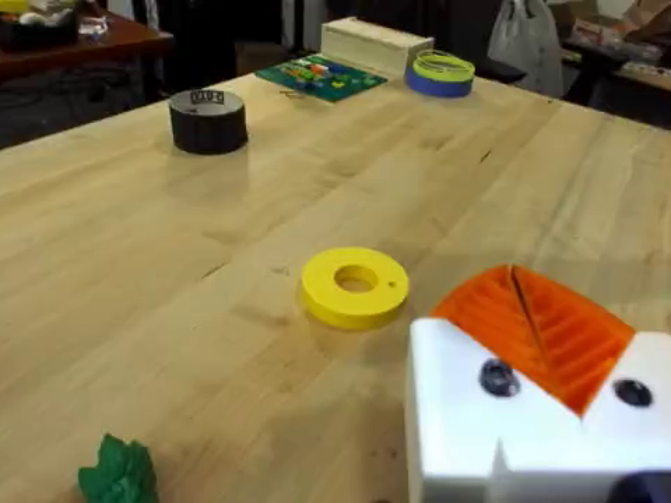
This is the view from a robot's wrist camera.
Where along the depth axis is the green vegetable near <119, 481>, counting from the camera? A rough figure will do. Approximately 26 centimeters.
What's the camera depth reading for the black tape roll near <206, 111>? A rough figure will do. Approximately 59 centimeters.
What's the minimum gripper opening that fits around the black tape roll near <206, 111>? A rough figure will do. Approximately 8 centimeters.
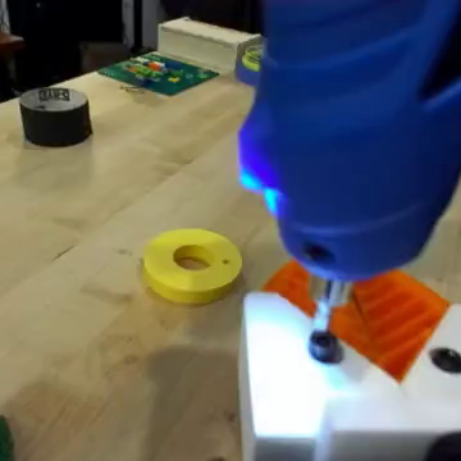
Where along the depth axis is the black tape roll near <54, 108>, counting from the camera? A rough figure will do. Approximately 59 centimeters.
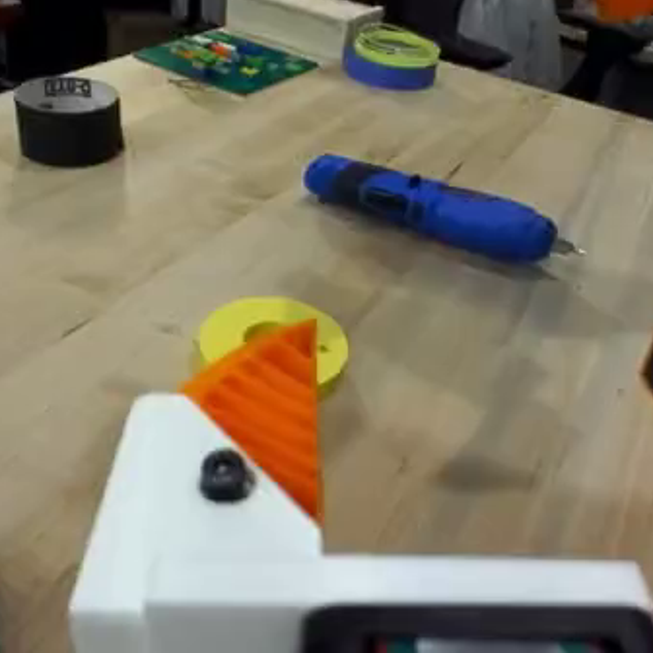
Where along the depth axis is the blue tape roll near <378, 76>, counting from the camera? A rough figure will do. Approximately 86 centimeters.
